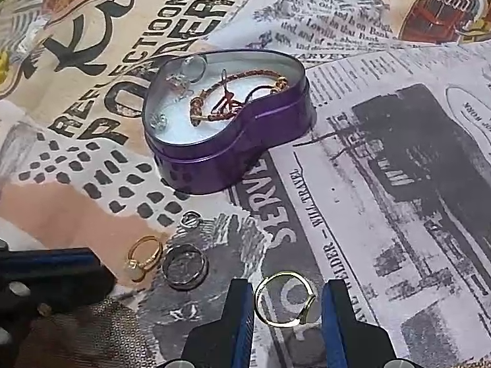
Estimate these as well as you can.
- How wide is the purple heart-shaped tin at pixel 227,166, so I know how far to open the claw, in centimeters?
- It measures about 9.5 centimeters.
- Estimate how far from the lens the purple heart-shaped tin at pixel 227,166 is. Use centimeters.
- 21.1 centimeters or so.
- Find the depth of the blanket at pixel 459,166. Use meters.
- Its depth is about 0.204 meters.
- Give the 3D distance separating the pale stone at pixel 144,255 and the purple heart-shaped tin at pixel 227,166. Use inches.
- Around 2.5 inches.
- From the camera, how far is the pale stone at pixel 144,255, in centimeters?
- About 19.2 centimeters.
